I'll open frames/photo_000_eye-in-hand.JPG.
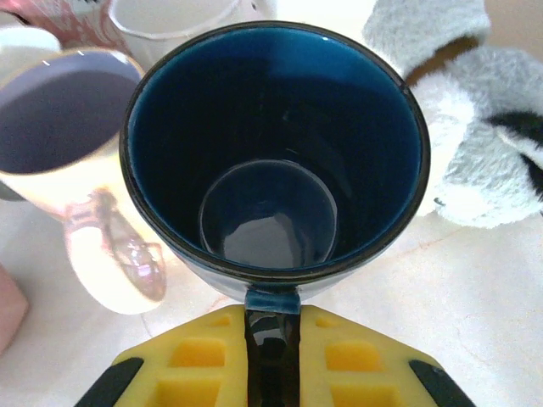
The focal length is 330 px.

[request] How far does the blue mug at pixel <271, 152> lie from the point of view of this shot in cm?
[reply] 15.2
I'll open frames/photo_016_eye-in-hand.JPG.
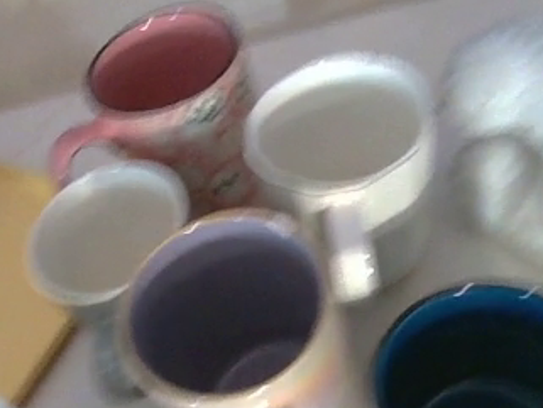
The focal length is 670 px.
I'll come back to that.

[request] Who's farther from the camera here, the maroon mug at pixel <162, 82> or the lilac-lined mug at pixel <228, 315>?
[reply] maroon mug
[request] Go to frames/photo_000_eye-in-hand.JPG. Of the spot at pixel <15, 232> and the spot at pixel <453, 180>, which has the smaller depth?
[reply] spot at pixel <453, 180>
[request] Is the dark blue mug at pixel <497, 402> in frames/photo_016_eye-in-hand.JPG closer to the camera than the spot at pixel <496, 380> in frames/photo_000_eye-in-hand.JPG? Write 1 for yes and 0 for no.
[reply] 0
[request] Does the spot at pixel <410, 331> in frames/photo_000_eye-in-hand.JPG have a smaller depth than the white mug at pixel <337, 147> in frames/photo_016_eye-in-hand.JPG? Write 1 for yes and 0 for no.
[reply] 1
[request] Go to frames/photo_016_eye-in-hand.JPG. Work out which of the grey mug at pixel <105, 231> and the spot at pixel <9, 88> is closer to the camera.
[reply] grey mug at pixel <105, 231>
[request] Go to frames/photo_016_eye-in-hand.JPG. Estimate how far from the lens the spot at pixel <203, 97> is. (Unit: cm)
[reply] 33.7
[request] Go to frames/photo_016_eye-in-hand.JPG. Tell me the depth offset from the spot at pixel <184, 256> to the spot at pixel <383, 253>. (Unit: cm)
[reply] 4.3
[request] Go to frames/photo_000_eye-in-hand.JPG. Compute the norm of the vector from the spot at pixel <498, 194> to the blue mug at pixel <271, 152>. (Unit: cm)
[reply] 12.0
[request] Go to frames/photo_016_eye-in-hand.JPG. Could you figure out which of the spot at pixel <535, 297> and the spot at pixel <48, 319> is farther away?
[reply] spot at pixel <48, 319>
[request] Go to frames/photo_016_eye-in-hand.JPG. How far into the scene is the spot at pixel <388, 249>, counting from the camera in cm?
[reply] 33.0
